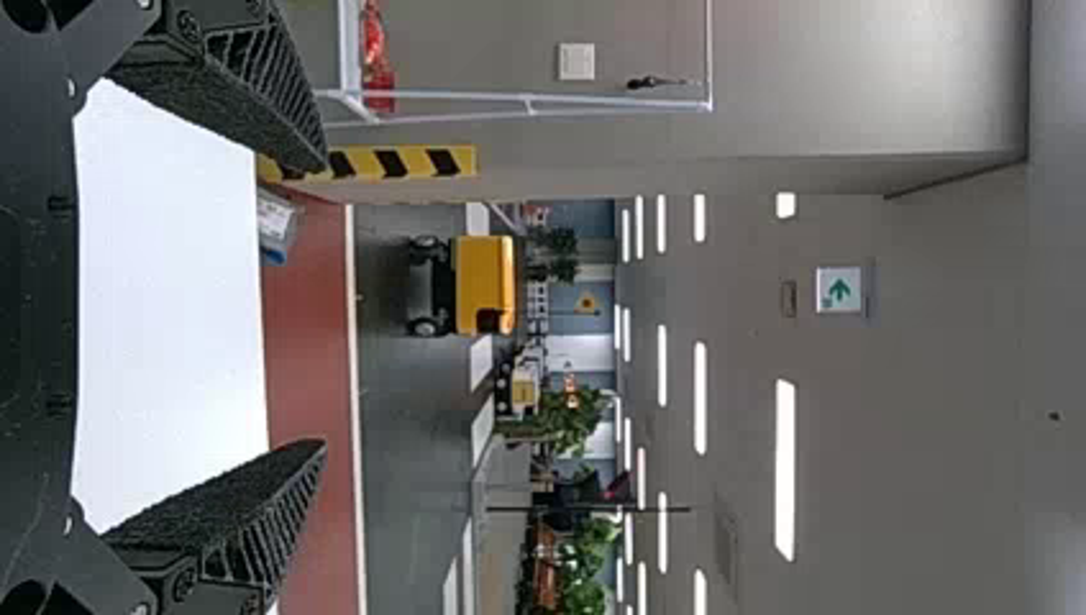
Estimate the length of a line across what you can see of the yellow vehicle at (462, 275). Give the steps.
Real size ≈ 70.8 cm
Edge pixels: (462, 237), (462, 334)
Size in pixels = 334 − 237 = 97 px
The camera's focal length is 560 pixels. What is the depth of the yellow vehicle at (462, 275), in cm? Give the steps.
Distance from the camera = focal length × real size ÷ size in pixels = 560 × 70.8 ÷ 97 = 408.7 cm
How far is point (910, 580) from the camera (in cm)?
251.6
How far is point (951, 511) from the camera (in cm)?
225.3
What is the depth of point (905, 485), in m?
2.555
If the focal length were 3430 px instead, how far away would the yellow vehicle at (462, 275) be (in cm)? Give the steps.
Distance from the camera = focal length × real size ÷ size in pixels = 3430 × 70.8 ÷ 97 = 2503.5 cm
